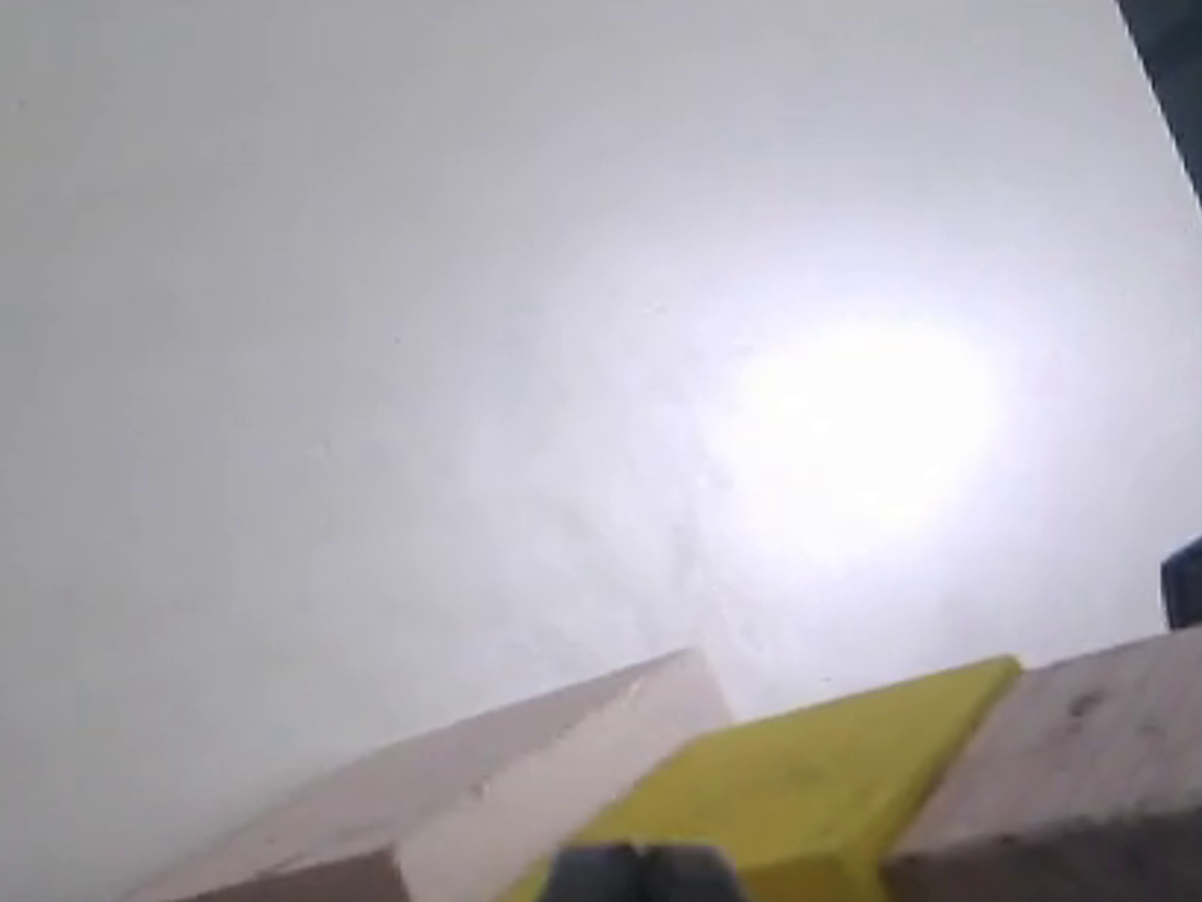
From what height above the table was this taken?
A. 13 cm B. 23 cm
B.
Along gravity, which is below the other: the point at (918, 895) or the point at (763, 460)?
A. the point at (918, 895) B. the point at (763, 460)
B.
